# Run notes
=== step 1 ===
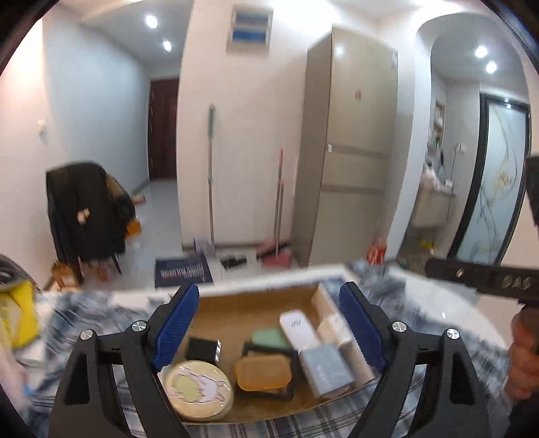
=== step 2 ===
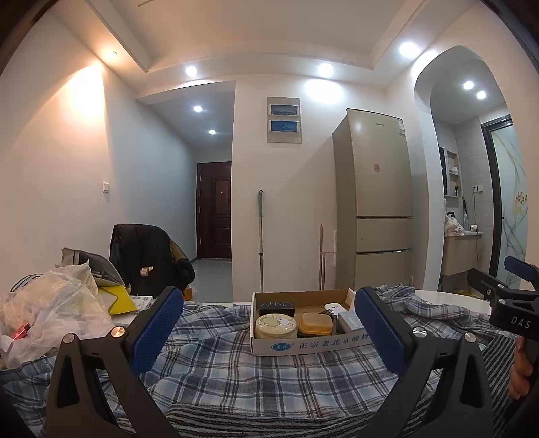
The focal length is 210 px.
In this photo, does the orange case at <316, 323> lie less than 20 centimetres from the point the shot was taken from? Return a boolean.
false
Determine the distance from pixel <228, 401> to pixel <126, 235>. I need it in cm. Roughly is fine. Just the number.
144
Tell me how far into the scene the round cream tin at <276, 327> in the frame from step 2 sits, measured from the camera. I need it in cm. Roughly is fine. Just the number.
31
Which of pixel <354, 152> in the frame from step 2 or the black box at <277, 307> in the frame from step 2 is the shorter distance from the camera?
black box at <277, 307> in the frame from step 2
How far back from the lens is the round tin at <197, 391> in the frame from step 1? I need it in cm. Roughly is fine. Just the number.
15
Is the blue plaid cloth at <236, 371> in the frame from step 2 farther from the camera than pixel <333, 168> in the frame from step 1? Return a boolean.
false
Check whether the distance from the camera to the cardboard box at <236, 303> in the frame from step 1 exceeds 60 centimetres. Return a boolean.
false
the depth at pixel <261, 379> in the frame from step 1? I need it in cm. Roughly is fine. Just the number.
18
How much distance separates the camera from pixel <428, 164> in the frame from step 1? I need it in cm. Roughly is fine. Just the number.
162
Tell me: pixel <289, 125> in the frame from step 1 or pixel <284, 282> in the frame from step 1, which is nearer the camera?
pixel <284, 282> in the frame from step 1
